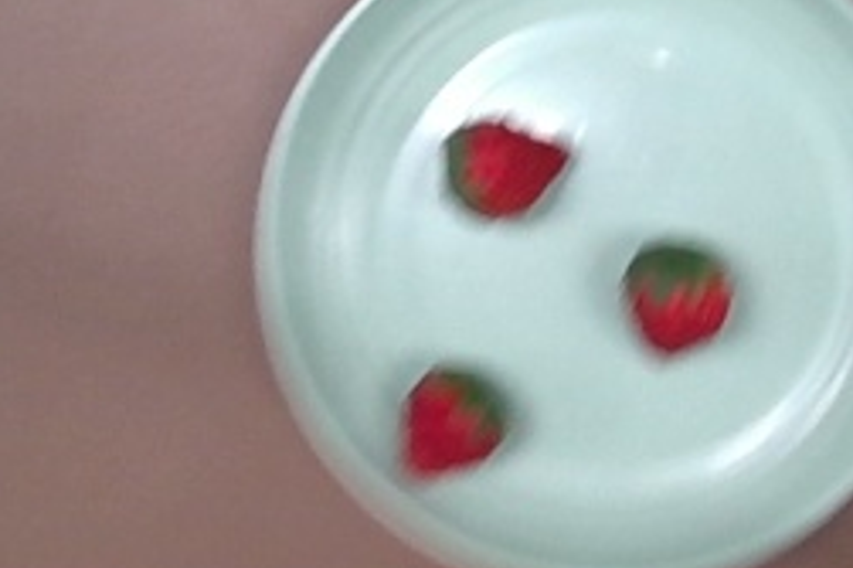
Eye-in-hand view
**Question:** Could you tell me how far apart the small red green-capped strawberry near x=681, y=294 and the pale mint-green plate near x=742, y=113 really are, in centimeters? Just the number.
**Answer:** 5.9

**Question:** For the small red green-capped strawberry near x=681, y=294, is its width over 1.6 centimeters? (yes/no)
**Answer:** yes

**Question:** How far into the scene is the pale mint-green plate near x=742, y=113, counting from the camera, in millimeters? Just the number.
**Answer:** 388

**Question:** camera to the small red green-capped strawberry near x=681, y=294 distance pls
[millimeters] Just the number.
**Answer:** 370

